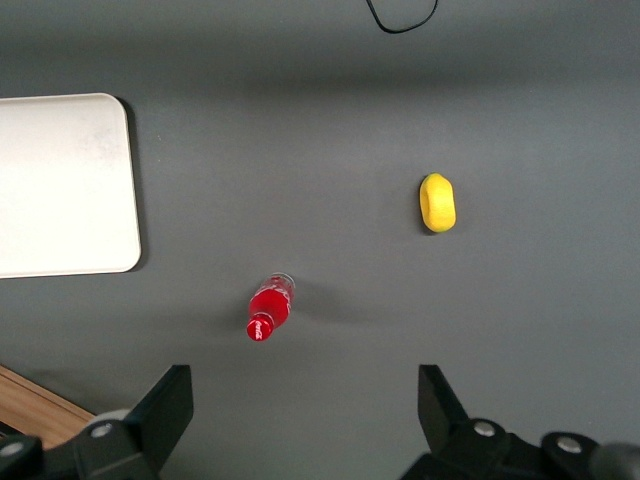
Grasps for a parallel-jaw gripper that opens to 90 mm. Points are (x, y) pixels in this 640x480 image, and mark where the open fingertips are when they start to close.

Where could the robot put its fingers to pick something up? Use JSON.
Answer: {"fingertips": [[230, 323], [295, 317]]}

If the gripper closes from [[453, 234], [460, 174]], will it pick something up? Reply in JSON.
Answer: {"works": false, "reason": "slips"}

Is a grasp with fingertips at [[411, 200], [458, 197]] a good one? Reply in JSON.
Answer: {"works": true}

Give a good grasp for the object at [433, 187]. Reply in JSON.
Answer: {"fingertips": [[412, 190], [459, 220]]}

